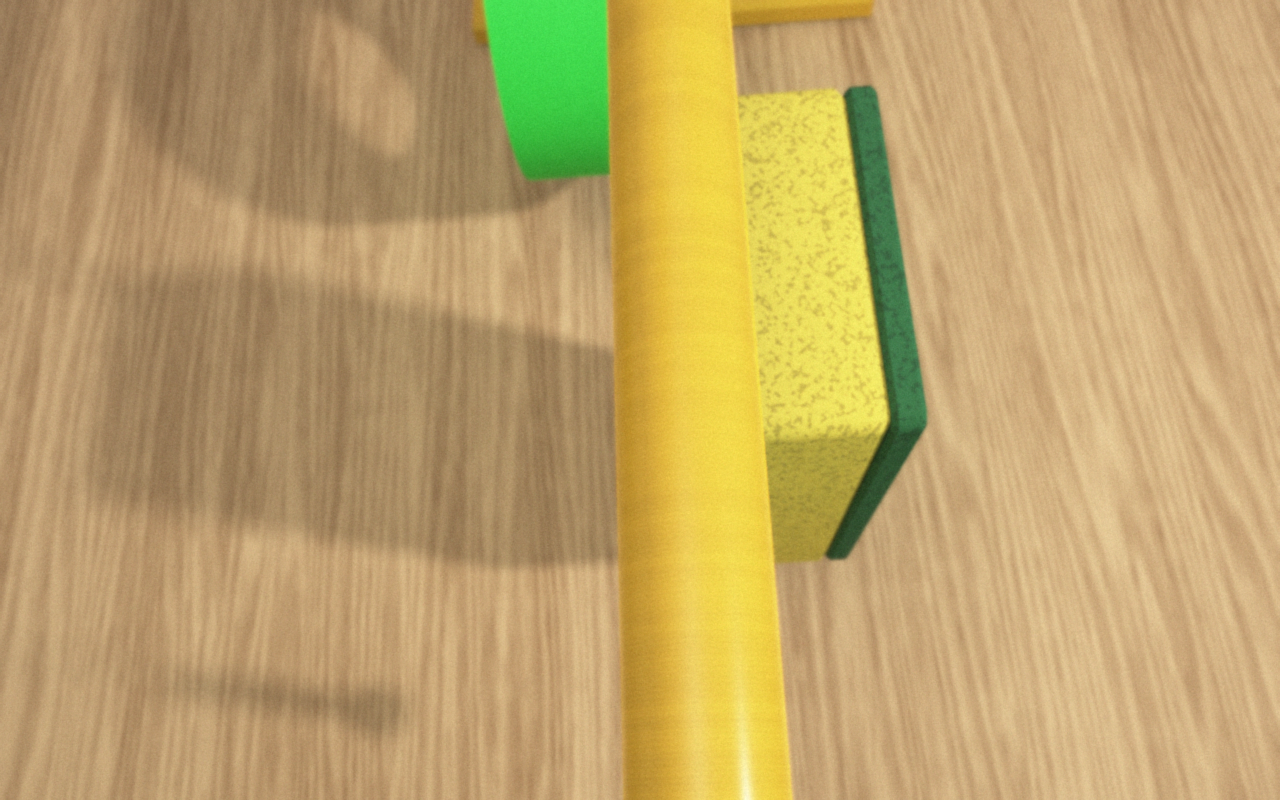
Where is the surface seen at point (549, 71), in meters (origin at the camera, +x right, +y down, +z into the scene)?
(-0.024, -0.087, 0.265)

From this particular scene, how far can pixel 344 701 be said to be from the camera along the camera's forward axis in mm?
317

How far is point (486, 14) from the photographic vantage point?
0.843 ft

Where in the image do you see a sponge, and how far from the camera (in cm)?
(827, 315), 17.3 cm

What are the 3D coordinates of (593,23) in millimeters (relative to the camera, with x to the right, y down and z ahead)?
(-12, -97, 258)

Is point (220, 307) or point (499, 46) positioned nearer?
point (499, 46)

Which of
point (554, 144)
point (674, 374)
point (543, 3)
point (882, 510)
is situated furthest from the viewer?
point (882, 510)

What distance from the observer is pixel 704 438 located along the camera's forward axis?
4.43 inches

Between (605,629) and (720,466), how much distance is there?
0.719ft

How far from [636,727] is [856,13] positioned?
0.359m

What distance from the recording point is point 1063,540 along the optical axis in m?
0.320

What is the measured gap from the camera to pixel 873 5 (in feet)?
1.292

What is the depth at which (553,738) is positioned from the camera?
0.309 meters

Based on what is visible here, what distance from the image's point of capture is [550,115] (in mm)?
275

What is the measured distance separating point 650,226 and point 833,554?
6.06 inches

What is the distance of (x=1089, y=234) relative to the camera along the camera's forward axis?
1.179 feet

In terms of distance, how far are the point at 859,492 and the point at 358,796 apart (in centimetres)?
19.6

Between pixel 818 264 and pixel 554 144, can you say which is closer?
pixel 818 264
